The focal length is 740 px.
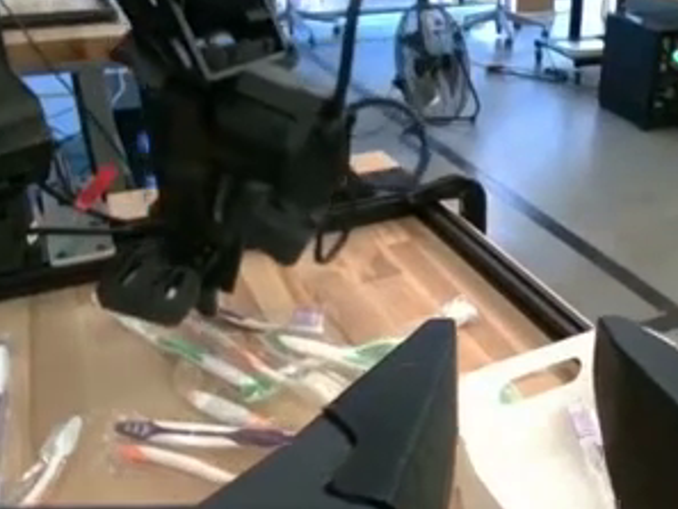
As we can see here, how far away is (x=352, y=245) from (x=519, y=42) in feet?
13.811

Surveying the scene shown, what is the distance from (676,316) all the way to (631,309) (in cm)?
13.0

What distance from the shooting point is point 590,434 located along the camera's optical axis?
1.357 ft

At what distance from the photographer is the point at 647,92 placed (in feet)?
10.529

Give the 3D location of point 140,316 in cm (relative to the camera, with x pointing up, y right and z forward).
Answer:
(-3.7, -11.7, 48.1)

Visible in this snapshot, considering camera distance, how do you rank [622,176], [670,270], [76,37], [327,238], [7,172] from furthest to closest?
[622,176] > [670,270] > [76,37] > [327,238] > [7,172]

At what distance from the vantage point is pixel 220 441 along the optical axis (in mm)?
471

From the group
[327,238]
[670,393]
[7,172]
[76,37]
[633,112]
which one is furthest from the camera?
[633,112]

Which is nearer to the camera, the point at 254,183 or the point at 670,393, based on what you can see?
the point at 670,393

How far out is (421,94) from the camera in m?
3.469

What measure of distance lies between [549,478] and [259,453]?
17.2cm

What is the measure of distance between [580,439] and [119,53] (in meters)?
0.352

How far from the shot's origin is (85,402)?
52.5 centimetres

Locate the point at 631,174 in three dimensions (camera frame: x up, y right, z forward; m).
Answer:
(0.327, 1.199, 2.895)

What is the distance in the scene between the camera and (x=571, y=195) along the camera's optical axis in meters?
2.753

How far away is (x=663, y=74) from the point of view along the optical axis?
10.331 feet

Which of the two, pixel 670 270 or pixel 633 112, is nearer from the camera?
pixel 670 270

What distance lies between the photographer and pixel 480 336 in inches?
21.97

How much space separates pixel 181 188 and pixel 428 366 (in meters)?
0.411

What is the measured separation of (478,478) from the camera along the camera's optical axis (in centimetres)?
36.2

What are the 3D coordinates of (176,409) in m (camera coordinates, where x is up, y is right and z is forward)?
(-0.100, -0.101, 0.510)

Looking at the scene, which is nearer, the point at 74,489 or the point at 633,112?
the point at 74,489

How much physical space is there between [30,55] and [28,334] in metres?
1.083
